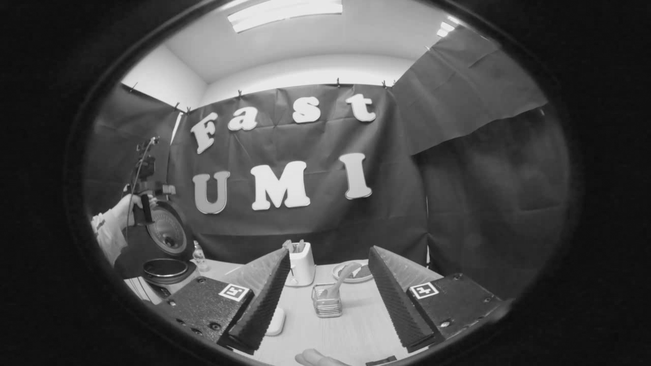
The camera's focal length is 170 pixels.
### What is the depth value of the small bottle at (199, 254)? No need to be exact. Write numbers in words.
Fifty-four centimetres

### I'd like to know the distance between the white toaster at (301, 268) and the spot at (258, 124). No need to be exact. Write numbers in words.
One hundred one centimetres

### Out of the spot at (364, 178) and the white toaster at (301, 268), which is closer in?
The white toaster at (301, 268)

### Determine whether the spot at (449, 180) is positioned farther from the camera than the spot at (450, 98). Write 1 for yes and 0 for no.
1

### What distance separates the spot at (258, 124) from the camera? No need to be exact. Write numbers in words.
Ninety-eight centimetres

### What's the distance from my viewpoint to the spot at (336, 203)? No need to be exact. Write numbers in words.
Ninety-three centimetres

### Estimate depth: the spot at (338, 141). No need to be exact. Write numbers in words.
One hundred centimetres

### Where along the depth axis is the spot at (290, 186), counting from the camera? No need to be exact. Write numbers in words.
Ninety-five centimetres

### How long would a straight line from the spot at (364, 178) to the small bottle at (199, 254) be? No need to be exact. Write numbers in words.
One hundred four centimetres

